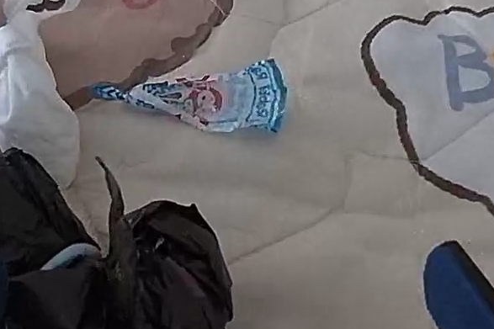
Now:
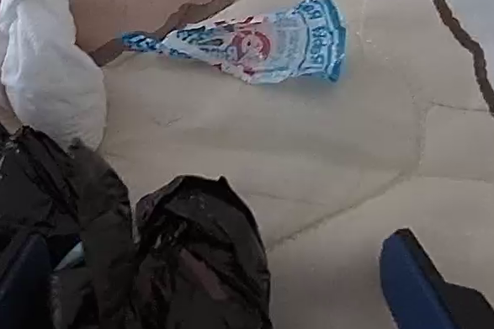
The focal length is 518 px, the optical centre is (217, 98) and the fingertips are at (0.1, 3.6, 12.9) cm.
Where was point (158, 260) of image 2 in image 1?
[141, 267]
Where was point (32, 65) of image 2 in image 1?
[20, 109]
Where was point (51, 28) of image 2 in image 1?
[38, 78]
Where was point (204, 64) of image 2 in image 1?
[166, 114]
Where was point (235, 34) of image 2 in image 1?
[192, 89]
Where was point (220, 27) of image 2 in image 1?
[181, 83]
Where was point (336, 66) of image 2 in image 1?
[277, 119]
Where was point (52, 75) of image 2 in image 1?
[37, 118]
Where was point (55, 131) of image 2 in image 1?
[39, 160]
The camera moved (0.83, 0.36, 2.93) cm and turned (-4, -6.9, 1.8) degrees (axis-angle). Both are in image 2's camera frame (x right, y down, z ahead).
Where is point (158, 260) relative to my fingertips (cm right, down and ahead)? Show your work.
Same point in image 1: (141, 267)
Lens distortion: small
Without the rotation = (141, 267) rotated by (4, 6.9, -1.8) degrees = (209, 228)
Disparity in x = 209 - 158 = 51 px
Pixels from centre = 209 - 217 = -8 px
Depth = (focal length · move right - pixels from centre · move ahead) / disparity = (518 · 0.83 - (-8) · 2.93) / 51 = (429.94 - (-23.44)) / 51 = 453.38 / 51 = 8.9 cm
Right of the camera = (x - centre x) · depth / focal length = (158 - 217) · 8.9 / 518 = -1.0 cm
Down from the camera = (y - centre y) · depth / focal length = (260 - 98) · 8.9 / 518 = 2.8 cm
Offset = (right, down, depth) - fingertips = (-1.0, 2.8, 8.9) - (0.1, 3.6, 12.9) = (-1.1, -0.8, -4.0) cm
Would the fingertips close on that exact spot? maybe
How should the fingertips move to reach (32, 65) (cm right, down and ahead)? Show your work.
Same point in image 1: (20, 109)
Lens distortion: significant, but it mostly cancels in the depth
Without the rotation = (20, 109) rotated by (4, 6.9, -1.8) degrees = (88, 78)
Disparity in x = 88 - 32 = 56 px
Pixels from centre = 88 - 217 = -129 px
Depth = (focal length · move right - pixels from centre · move ahead) / disparity = (518 · 0.83 - (-129) · 2.93) / 56 = (429.94 - (-377.97)) / 56 = 807.91 / 56 = 14.4 cm
Right of the camera ≈ -5.4 cm
Down from the camera ≈ -1.0 cm
Offset = (right, down, depth) - fingertips = (-5.4, -1.0, 14.4) - (0.1, 3.6, 12.9) = (-5.5, -4.6, 1.5) cm
Would the fingertips close on that exact spot? no
